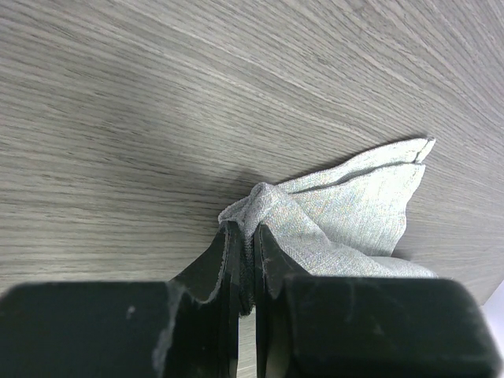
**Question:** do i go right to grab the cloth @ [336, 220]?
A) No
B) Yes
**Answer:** B)

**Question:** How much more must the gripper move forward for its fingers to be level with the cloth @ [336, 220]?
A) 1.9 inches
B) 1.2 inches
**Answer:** B)

